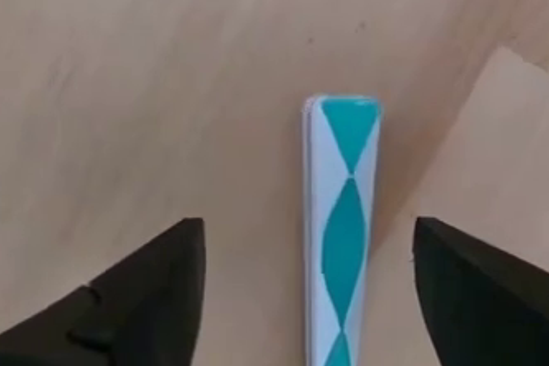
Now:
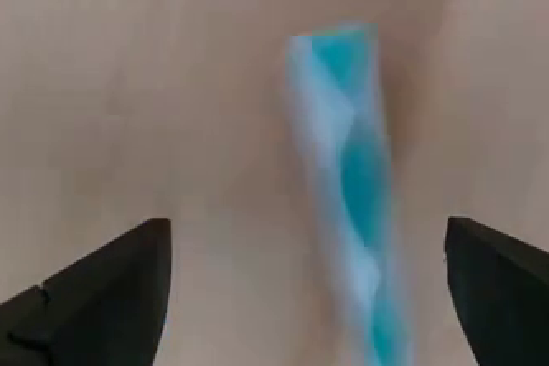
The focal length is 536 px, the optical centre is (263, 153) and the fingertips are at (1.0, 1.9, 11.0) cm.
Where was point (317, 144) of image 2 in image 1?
[311, 195]
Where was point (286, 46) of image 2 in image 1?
[302, 102]
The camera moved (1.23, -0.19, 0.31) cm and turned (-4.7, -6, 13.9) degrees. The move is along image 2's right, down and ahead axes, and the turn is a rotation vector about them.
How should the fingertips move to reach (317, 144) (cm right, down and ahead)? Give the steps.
Match in image 1: (311, 195)
Lens distortion: small
With the camera's turn undone = (311, 195) rotated by (4.7, 6, -13.9) degrees = (371, 132)
Parallax in x = 371 − 317 = 54 px
Pixels from centre = 371 − 263 = 108 px
Depth = (focal length × move right − pixels from centre × move ahead) ÷ parallax = (536 × 1.23 − 108 × 0.31) ÷ 54 = (659.28 − 33.48) ÷ 54 = 625.8 ÷ 54 = 11.6 cm
Right of the camera = (x − centre x) × depth ÷ focal length = (317 − 263) × 11.6 ÷ 536 = 1.2 cm
Down from the camera = (y − centre y) × depth ÷ focal length = (144 − 153) × 11.6 ÷ 536 = -0.2 cm
Offset = (right, down, depth) − fingertips = (1.2, -0.2, 11.6) − (1.0, 1.9, 11.0) = (0.2, -2.1, 0.6) cm
Is that point where the fingertips would close? maybe
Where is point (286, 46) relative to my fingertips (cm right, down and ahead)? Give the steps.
Match in image 1: (302, 102)
Lens distortion: small
With the camera's turn undone = (302, 102) rotated by (4.7, 6, -13.9) degrees = (340, 42)
Parallax in x = 340 − 286 = 54 px
Pixels from centre = 340 − 263 = 77 px
Depth = (focal length × move right − pixels from centre × move ahead) ÷ parallax = (536 × 1.23 − 77 × 0.31) ÷ 54 = (659.28 − 23.87) ÷ 54 = 635.41 ÷ 54 = 11.8 cm
Right of the camera = (x − centre x) × depth ÷ focal length = (286 − 263) × 11.8 ÷ 536 = 0.5 cm
Down from the camera = (y − centre y) × depth ÷ focal length = (46 − 153) × 11.8 ÷ 536 = -2.4 cm
Offset = (right, down, depth) − fingertips = (0.5, -2.4, 11.8) − (1.0, 1.9, 11.0) = (-0.5, -4.3, 0.8) cm
Is that point where the fingertips would close? no
